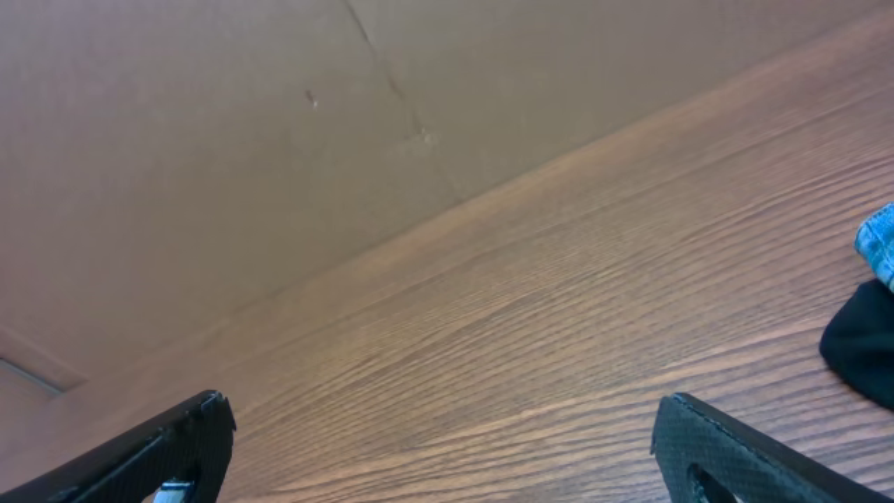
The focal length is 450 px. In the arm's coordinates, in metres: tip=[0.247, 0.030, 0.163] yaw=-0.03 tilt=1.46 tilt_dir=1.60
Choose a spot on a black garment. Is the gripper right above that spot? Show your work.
Black garment: pixel (863, 343)
Spot straight below the gripper: below the image
Offset right in the image ~ 0.143 m
Offset up in the image ~ 0.100 m
Image right, in the arm's axes = (cos(yaw), sin(yaw)) = (cos(-0.03), sin(-0.03)) = (1.000, -0.030)
Image up, in the arm's axes = (-sin(yaw), cos(yaw)) = (0.030, 1.000)
Move = offset right * image right + offset up * image up = 0.143 * (1.000, -0.030) + 0.100 * (0.030, 1.000) = (0.146, 0.096) m
Goal = tip + move = (0.247, 0.030) + (0.146, 0.096) = (0.393, 0.126) m
Distance to move = sqrt(0.146**2 + 0.096**2) = 0.175 m
Lined up (within 0.02 m)? 0.175 >= 0.02, so no
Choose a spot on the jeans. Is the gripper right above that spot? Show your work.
Jeans: pixel (879, 241)
Spot straight below the gripper: below the image
Offset right in the image ~ 0.176 m
Offset up in the image ~ 0.134 m
Image right, in the arm's axes = (cos(yaw), sin(yaw)) = (cos(-0.03), sin(-0.03)) = (1.000, -0.030)
Image up, in the arm's axes = (-sin(yaw), cos(yaw)) = (0.030, 1.000)
Move = offset right * image right + offset up * image up = 0.176 * (1.000, -0.030) + 0.134 * (0.030, 1.000) = (0.180, 0.129) m
Goal = tip + move = (0.247, 0.030) + (0.180, 0.129) = (0.427, 0.159) m
Distance to move = sqrt(0.180**2 + 0.129**2) = 0.221 m
Lined up (within 0.02 m)? 0.221 >= 0.02, so no
